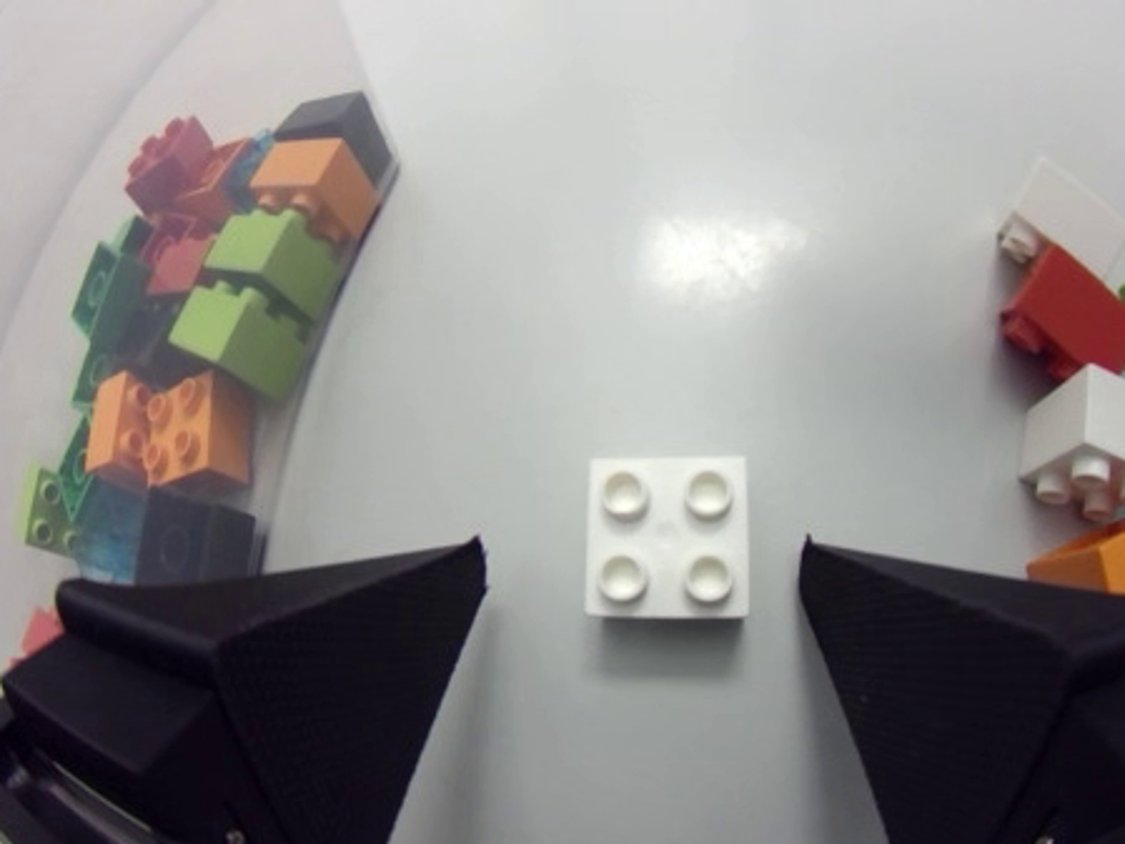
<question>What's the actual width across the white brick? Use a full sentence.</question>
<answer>A gripper closing on the white brick needs an opening of about 31 mm.</answer>
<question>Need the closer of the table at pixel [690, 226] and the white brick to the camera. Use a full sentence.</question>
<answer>Between the table and the white brick, the one closer to the camera is the white brick.</answer>
